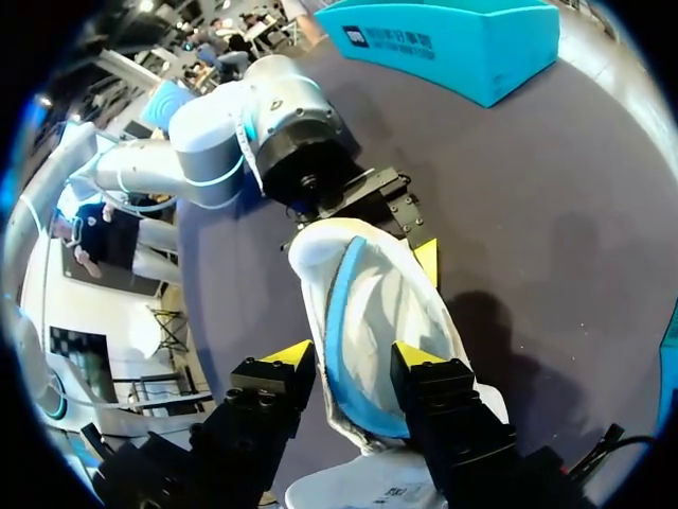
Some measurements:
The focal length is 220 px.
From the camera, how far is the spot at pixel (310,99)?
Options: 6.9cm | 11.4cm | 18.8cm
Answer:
18.8cm
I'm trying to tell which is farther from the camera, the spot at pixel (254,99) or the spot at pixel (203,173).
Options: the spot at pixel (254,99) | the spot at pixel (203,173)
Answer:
the spot at pixel (203,173)
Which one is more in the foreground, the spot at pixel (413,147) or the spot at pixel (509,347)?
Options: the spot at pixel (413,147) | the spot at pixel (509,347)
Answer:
the spot at pixel (509,347)
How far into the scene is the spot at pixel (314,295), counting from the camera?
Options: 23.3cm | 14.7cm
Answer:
14.7cm
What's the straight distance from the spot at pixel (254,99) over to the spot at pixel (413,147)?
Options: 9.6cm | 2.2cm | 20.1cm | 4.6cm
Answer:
20.1cm
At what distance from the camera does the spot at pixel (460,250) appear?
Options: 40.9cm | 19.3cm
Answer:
19.3cm
